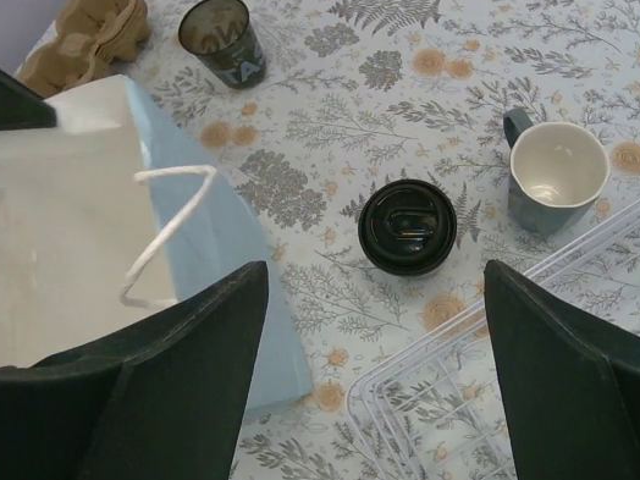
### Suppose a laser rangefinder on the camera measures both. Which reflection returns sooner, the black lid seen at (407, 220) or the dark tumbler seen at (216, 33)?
The black lid.

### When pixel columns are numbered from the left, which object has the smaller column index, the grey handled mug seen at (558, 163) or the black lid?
The black lid.

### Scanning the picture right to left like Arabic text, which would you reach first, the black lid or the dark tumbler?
The black lid.

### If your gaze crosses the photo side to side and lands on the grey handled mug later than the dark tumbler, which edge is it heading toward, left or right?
Right.

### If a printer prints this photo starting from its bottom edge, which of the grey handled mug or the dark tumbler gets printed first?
The grey handled mug.

